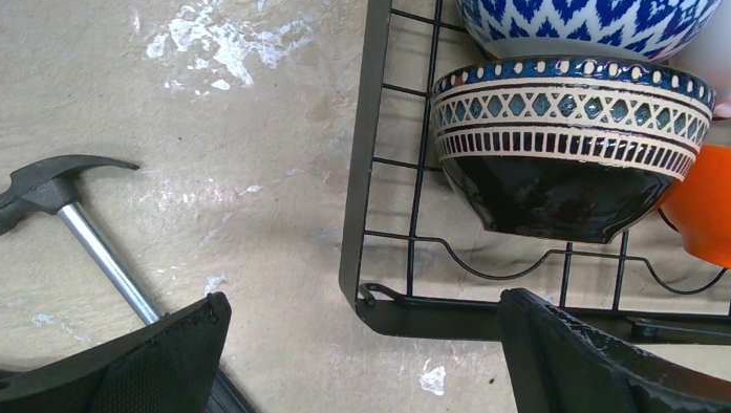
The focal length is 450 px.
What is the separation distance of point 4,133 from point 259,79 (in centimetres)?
11.3

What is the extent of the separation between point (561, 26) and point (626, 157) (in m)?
0.052

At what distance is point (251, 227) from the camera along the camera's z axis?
0.231 m

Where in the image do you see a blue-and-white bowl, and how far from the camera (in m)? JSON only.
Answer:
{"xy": [583, 9], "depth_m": 0.151}

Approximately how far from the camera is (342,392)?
0.799 feet

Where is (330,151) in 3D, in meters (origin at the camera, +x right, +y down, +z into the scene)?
(-0.018, -0.028, 0.238)

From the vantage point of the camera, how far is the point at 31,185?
0.199 metres

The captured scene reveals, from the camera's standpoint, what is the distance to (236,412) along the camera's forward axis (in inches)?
8.79

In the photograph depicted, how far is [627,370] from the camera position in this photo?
77mm

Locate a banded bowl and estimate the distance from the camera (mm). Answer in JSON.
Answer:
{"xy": [571, 146], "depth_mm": 145}

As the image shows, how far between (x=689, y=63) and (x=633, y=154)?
11.7 cm

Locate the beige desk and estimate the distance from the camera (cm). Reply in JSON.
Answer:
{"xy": [206, 104], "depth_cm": 22.5}

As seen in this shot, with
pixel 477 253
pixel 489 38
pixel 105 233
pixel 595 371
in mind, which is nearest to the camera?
pixel 595 371

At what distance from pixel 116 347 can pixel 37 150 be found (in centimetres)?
15.7

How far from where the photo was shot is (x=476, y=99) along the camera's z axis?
6.35 inches

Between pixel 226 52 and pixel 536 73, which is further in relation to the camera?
pixel 226 52

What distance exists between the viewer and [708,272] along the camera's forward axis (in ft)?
0.947

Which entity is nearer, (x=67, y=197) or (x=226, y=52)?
(x=67, y=197)

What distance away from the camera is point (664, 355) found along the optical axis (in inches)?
11.16

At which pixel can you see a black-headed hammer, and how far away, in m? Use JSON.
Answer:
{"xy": [101, 251], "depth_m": 0.209}

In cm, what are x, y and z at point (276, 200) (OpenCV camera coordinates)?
(-4.5, -0.3, 23.3)
